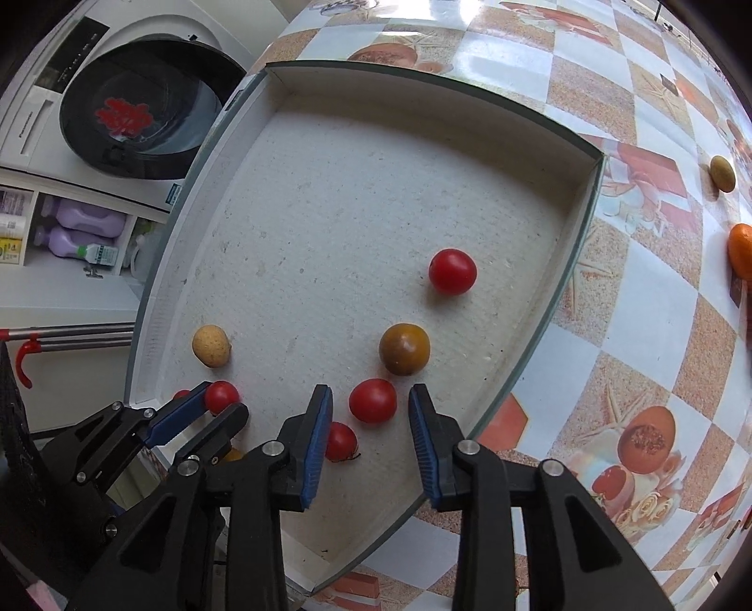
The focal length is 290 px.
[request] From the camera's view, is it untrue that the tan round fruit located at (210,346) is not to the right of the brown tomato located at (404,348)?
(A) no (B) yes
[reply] A
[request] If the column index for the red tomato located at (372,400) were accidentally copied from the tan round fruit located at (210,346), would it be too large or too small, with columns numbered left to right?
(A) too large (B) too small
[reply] B
